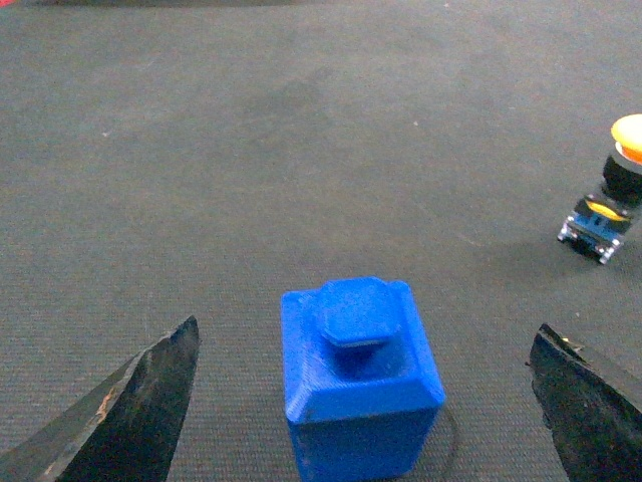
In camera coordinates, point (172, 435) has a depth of 8.8 centimetres.
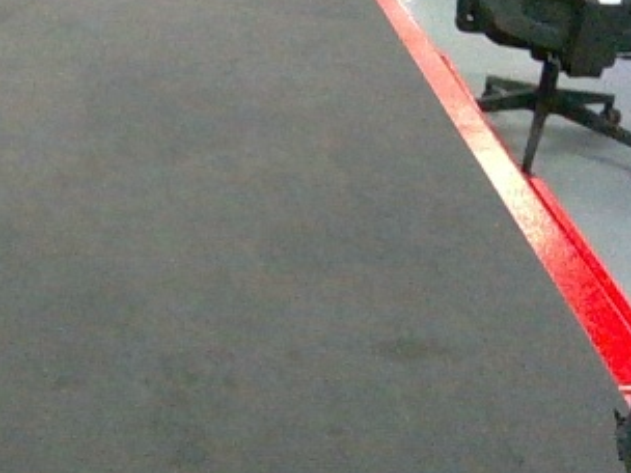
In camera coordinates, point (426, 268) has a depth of 53.1 centimetres.
